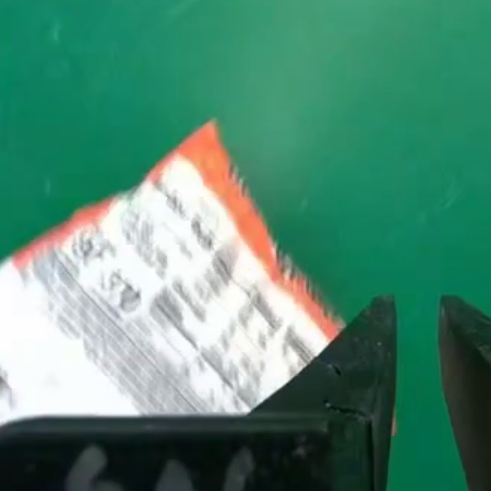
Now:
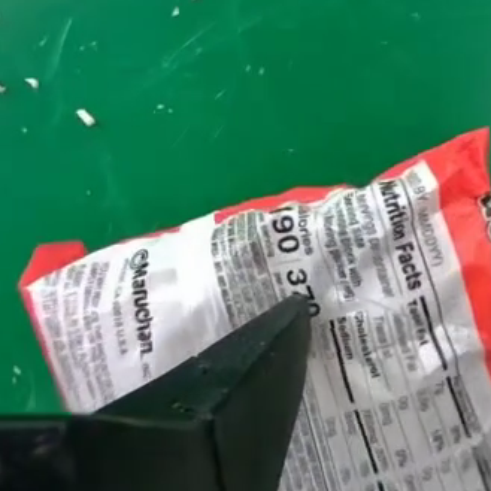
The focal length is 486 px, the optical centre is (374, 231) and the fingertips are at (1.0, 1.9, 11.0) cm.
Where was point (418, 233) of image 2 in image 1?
[196, 209]
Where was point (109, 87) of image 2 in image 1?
out of view
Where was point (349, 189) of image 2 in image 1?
[125, 193]
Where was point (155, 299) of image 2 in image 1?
out of view
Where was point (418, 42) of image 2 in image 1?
[123, 69]
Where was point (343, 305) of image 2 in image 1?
[160, 284]
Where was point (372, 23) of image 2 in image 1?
[77, 63]
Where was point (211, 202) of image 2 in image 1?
out of view
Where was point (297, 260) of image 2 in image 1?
[107, 265]
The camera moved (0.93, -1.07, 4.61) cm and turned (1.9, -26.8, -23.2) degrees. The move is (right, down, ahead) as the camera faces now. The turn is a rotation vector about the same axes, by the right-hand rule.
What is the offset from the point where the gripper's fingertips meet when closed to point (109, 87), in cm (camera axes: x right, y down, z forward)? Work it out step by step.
Same point in image 1: out of view, so can't triangulate
Estimated depth ≈ 12.4 cm
Right of the camera = (x − centre x) × depth / focal length = (109 − 374) × 12.4 / 486 = -6.8 cm
Down from the camera = (y − centre y) × depth / focal length = (87 − 231) × 12.4 / 486 = -3.7 cm
Offset = (right, down, depth) − fingertips = (-6.8, -3.7, 12.4) − (1.0, 1.9, 11.0) = (-7.8, -5.6, 1.4) cm
Is that point where the fingertips would close? no
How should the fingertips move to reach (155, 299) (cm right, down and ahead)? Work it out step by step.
Same point in image 1: out of view, so can't triangulate
Estimated depth ≈ 10.3 cm
Right of the camera = (x − centre x) × depth / focal length = (155 − 374) × 10.3 / 486 = -4.6 cm
Down from the camera = (y − centre y) × depth / focal length = (299 − 231) × 10.3 / 486 = 1.4 cm
Offset = (right, down, depth) − fingertips = (-4.6, 1.4, 10.3) − (1.0, 1.9, 11.0) = (-5.6, -0.5, -0.7) cm
Is that point where the fingertips would close? no
